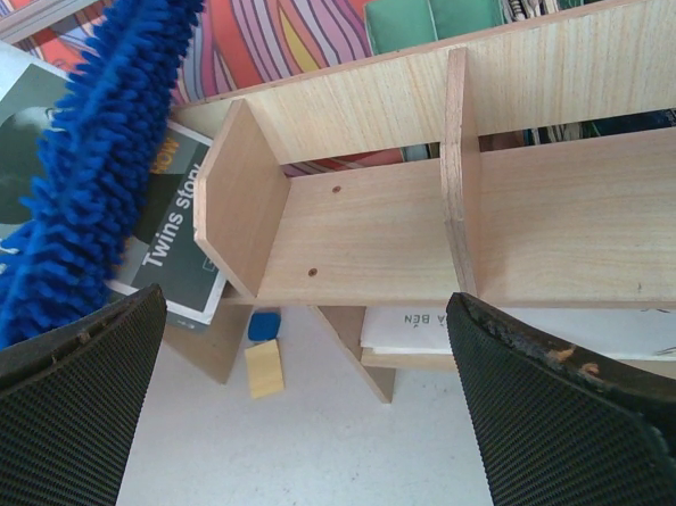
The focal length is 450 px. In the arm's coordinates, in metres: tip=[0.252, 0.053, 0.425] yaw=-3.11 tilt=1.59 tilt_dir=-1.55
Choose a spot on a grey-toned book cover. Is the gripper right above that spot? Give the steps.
Grey-toned book cover: at (5, 91)
Spot straight below the gripper: (419, 450)
Gap right in the picture ≈ -0.259 m
Gap up in the picture ≈ 0.252 m
Picture right, in the arm's axes = (cos(yaw), sin(yaw)) = (cos(-3.11), sin(-3.11)) = (-1.000, -0.032)
Picture up, in the arm's axes = (-sin(yaw), cos(yaw)) = (0.032, -1.000)
Move = gap right × picture right + gap up × picture up = -0.259 × (-1.000, -0.032) + 0.252 × (0.032, -1.000) = (0.267, -0.244) m
New position = tip + move = (0.252, 0.053) + (0.267, -0.244) = (0.519, -0.191) m
Length of the move = √(0.267² + (-0.244)²) = 0.362 m
Lined up (within 0.02 m)? 0.362 ≥ 0.02, so no
